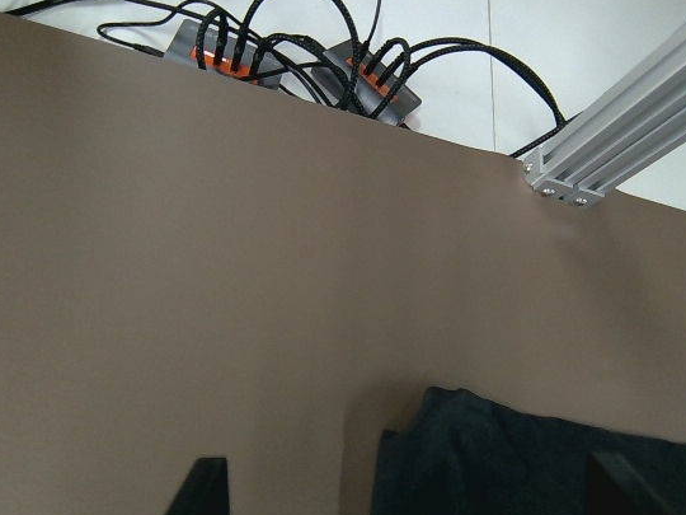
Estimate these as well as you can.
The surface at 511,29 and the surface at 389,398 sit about 501 millimeters from each other.
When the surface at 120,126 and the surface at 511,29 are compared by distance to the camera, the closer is the surface at 120,126.
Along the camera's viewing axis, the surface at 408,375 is 388 millimeters out.
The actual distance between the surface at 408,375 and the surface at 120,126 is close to 248 millimeters.
